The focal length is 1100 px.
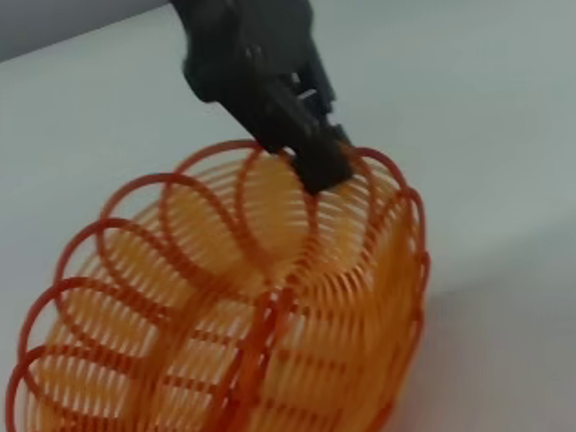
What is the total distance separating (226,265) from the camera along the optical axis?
46.4 centimetres

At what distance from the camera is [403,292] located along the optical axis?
42.6 cm

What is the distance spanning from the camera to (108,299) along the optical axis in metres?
0.442

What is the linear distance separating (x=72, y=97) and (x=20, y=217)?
0.159 metres

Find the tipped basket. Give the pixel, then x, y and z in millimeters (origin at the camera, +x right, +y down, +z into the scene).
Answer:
(223, 381), at (-25, 63, 425)

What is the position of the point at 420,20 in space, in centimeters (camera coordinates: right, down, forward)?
(8.7, -12.8, 71.6)

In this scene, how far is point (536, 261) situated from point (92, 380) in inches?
7.36

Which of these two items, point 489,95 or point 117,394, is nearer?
point 117,394

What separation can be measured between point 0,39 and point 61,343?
0.510 m

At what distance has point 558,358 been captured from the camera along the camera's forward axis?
0.408 meters

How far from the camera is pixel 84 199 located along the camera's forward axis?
0.605 metres

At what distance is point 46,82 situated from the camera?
30.65 inches

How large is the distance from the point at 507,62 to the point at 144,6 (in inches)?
14.20

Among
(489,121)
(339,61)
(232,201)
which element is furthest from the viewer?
(339,61)

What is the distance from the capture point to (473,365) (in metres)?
0.416

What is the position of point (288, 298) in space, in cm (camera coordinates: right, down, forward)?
(0.0, 3.3, 45.1)

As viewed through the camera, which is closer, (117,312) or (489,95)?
(117,312)

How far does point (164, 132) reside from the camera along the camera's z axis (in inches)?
25.88
